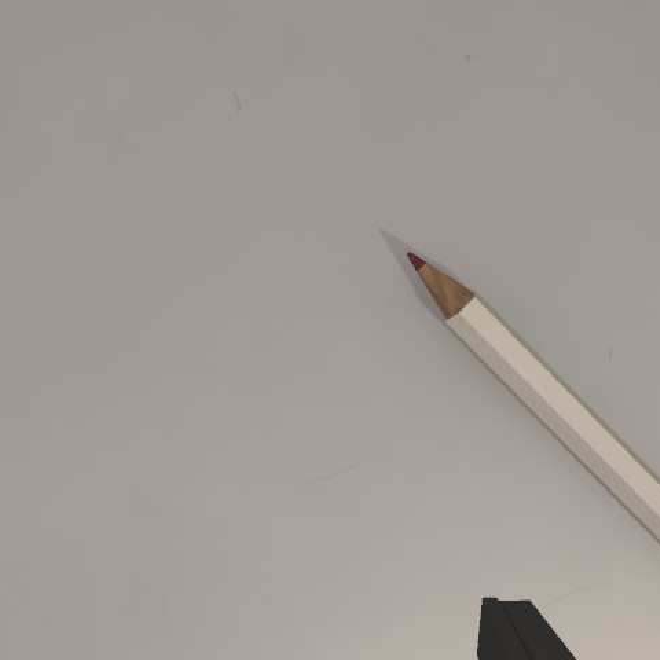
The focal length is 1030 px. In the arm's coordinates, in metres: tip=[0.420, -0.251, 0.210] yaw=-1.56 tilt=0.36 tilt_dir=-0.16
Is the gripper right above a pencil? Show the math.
Pencil: pixel (583, 431)
Spot straight below the gripper: (151, 509)
Error right in the picture ≈ 0.101 m
Error up in the picture ≈ 0.018 m
Picture right, in the arm's axes = (cos(yaw), sin(yaw)) = (cos(-1.56), sin(-1.56)) = (0.011, -1.000)
Picture up, in the arm's axes = (-sin(yaw), cos(yaw)) = (1.000, 0.011)
Move = error right × picture right + error up × picture up = 0.101 × (0.011, -1.000) + 0.018 × (1.000, 0.011) = (0.019, -0.101) m
New position = tip + move = (0.420, -0.251) + (0.019, -0.101) = (0.439, -0.352) m
Distance to move = √(0.019² + (-0.101)²) = 0.103 m
Lined up (within 0.02 m)? 0.103 ≥ 0.02, so no
